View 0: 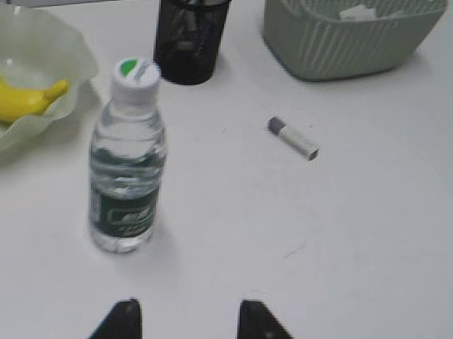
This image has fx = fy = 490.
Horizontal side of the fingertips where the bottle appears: left
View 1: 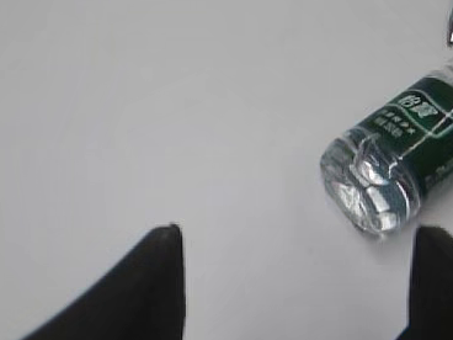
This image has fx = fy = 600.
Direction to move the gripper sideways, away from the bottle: left.
